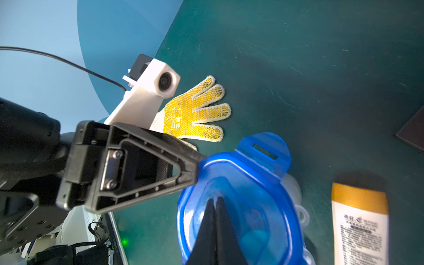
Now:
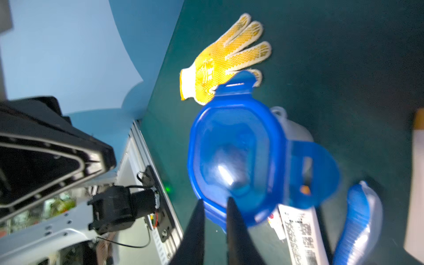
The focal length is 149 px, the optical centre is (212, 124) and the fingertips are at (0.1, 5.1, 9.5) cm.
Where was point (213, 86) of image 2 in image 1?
[180, 135]
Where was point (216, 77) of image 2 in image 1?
[183, 127]
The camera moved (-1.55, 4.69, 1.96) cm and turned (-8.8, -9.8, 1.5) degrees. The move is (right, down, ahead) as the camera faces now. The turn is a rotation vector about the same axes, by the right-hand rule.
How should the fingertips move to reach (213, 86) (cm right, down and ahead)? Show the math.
In image 1: (180, 135)
Lens distortion: small, but non-square pixels can throw off triangulation
Estimated depth ~ 31.4 cm
Right of the camera ~ 0.3 cm
Down from the camera ~ -7.5 cm
From the fingertips = (right, down, depth) - fingertips = (0.3, -7.5, 31.4) - (0.1, 5.1, 9.5) = (0.2, -12.6, 21.9) cm
Would the fingertips close on that exact spot? no
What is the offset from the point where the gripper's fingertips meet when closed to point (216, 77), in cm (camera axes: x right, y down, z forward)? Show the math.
In image 1: (183, 127)
Lens distortion: small, but non-square pixels can throw off triangulation
Estimated depth ~ 31.3 cm
Right of the camera ~ 0.9 cm
Down from the camera ~ -9.1 cm
From the fingertips = (right, down, depth) - fingertips = (0.9, -9.1, 31.3) - (0.1, 5.1, 9.5) = (0.8, -14.2, 21.8) cm
Would the fingertips close on that exact spot? no
